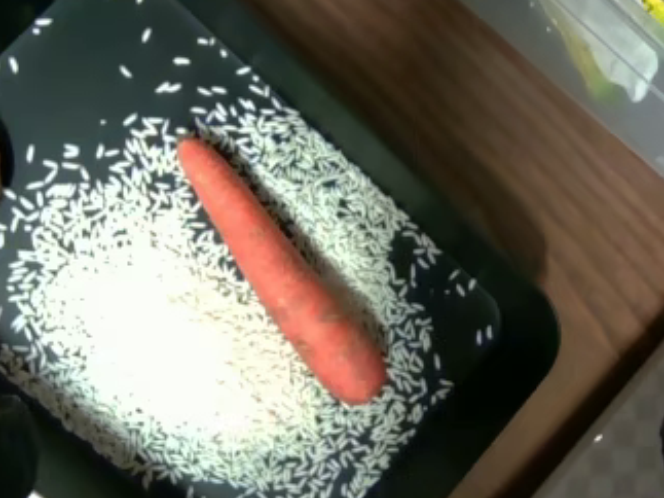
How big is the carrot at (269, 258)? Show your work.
Actual size ≈ 13.5 cm
Edges: (182, 140), (372, 396)
Size in the image = √((372 - 182)² + (396 - 140)²) = 319 px
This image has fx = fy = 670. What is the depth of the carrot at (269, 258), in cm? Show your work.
Distance from the camera = focal length × actual size / size in the image = 670 × 13.5 / 319 = 28.4 cm
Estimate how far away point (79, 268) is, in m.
0.285
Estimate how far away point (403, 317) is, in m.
0.313
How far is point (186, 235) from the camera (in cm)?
29.4
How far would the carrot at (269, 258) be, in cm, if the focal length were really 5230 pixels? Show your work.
Distance from the camera = focal length × actual size / size in the image = 5230 × 13.5 / 319 = 221.3 cm
